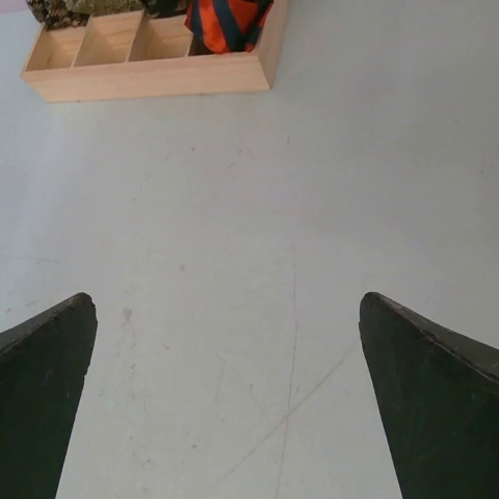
Q1. For the fingertips, which is closer: the box near <146, 74> or the red-orange roll near <230, 20>?
A. the red-orange roll
B. the box
A1. A

